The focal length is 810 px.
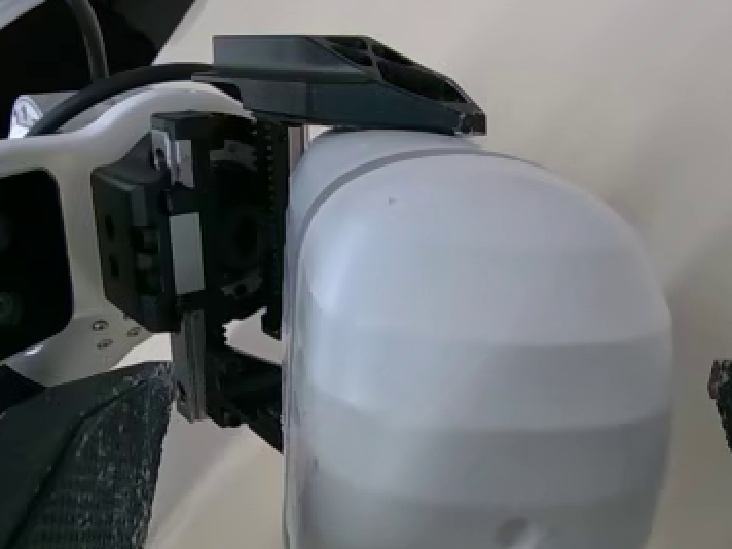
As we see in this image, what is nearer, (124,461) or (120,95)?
(124,461)

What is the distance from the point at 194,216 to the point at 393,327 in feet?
0.330

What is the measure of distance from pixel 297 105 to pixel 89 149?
5.2cm

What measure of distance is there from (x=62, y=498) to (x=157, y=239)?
0.356ft

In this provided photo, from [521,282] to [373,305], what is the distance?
0.016 metres

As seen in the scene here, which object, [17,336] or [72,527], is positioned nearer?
[72,527]

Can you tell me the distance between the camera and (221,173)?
0.176 m

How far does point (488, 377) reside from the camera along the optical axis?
8.1cm

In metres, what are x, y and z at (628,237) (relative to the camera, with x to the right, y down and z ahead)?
(0.031, -0.004, 0.095)

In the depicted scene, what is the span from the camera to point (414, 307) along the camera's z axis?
83 mm

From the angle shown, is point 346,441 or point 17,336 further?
point 17,336

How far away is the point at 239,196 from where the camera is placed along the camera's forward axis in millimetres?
180

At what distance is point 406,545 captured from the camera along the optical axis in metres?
0.082

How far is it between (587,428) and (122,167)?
128 millimetres

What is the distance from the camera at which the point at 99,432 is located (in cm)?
7.7

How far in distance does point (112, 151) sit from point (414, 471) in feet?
0.422

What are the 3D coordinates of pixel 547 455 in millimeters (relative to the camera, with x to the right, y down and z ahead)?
(19, 19, 82)

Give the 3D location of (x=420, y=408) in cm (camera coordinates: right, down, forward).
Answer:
(0.5, 1.4, 8.0)

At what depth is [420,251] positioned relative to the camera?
0.086m

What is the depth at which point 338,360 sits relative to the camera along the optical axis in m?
0.085

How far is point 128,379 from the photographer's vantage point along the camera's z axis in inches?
3.41
